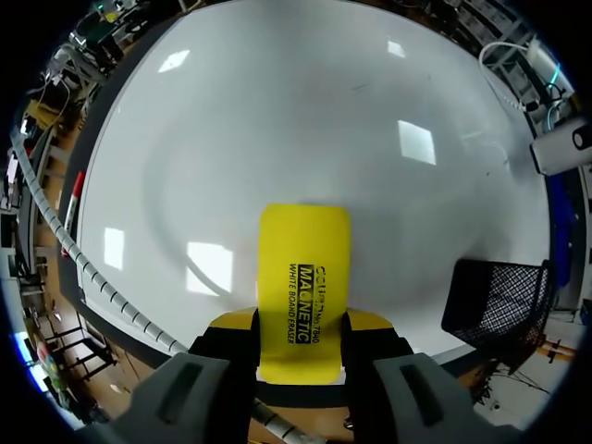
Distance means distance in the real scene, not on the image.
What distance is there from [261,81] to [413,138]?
152mm

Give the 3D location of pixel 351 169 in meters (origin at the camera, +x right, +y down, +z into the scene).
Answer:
(0.038, -0.043, 0.141)

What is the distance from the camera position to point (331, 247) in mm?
93

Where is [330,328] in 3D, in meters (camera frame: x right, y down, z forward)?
(0.015, 0.051, 0.087)

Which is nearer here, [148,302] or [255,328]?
[255,328]

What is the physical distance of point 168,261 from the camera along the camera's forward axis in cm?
13.2

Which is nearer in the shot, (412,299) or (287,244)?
(287,244)

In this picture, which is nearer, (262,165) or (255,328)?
(255,328)

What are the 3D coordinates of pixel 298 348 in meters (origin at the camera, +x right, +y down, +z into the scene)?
(-0.001, 0.061, 0.085)

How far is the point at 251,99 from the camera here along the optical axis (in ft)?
0.473

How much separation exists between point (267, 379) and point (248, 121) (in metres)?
0.184

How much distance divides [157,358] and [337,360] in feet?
0.611

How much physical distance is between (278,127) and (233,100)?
56 mm

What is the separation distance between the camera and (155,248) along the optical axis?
0.133 meters

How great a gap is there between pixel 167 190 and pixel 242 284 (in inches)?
4.01

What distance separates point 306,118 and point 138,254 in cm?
19.2

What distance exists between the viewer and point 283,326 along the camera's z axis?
8.6cm

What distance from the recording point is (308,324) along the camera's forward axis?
8.7 cm

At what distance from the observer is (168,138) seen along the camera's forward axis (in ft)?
0.458

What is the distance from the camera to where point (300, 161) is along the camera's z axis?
0.141 m

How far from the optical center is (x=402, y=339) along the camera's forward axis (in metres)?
0.064
